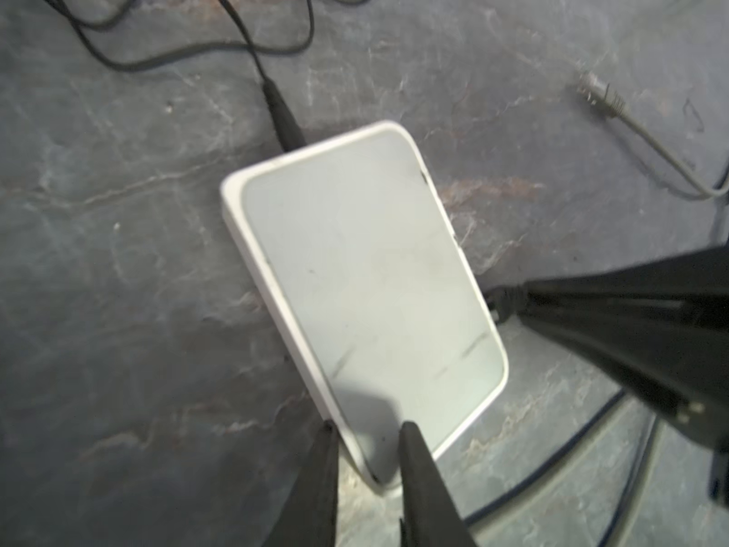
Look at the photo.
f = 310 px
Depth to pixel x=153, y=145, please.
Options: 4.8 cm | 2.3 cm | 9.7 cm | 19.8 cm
9.7 cm
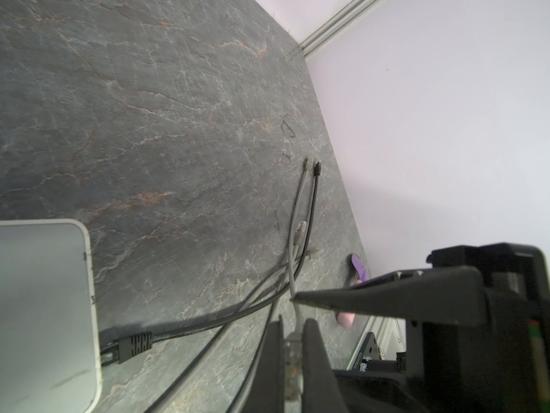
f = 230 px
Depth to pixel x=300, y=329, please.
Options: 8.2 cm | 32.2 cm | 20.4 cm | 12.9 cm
32.2 cm
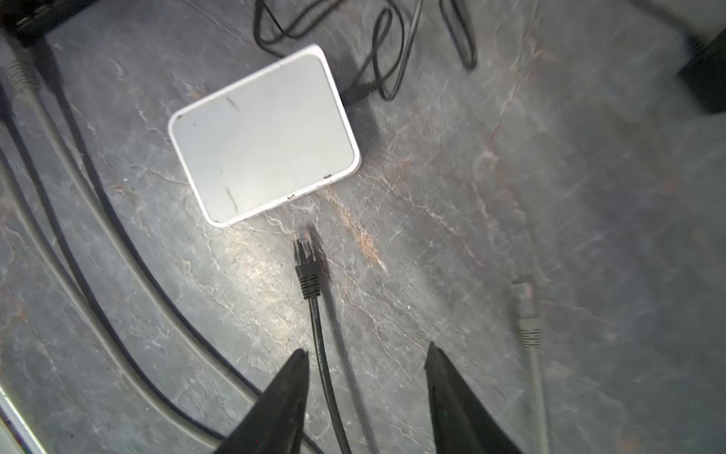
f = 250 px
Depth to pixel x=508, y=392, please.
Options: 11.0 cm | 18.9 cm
18.9 cm
